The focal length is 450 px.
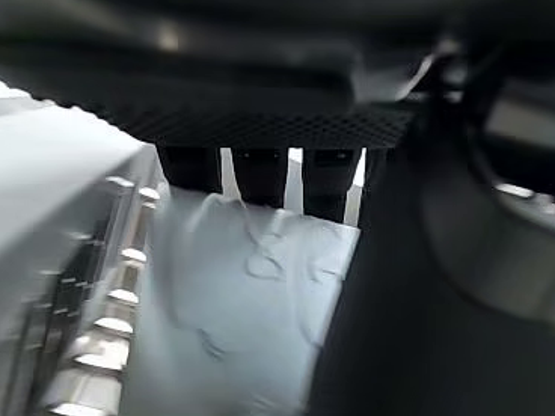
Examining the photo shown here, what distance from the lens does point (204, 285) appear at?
0.112m

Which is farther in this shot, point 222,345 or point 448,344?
point 222,345

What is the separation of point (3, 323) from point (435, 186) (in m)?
0.093

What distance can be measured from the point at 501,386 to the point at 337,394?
0.022 m

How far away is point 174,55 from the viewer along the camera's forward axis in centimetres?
5.3

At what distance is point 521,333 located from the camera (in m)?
0.046

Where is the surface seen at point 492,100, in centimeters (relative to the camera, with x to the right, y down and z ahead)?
(2.3, -1.1, 4.9)

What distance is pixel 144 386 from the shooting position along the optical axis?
10.0cm

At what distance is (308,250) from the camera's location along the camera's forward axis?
0.123m

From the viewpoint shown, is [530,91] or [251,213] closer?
[530,91]

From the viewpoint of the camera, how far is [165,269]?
0.113 meters

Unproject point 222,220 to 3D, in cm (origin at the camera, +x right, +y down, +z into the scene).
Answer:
(-1.5, 0.4, 12.5)

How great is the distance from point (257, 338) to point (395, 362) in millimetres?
58

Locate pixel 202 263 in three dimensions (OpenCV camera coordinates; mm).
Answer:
(-19, 14, 116)

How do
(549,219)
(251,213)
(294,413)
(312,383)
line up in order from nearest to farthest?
(549,219)
(312,383)
(294,413)
(251,213)

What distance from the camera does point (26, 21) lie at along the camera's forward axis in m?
0.051

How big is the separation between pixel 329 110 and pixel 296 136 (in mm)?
18

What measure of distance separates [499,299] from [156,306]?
3.24 inches

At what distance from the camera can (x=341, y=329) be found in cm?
6.0

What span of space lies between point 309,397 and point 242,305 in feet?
0.150

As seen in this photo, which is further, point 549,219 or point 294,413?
point 294,413

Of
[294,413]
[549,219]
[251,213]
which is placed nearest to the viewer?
[549,219]

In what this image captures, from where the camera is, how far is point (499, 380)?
1.88 inches
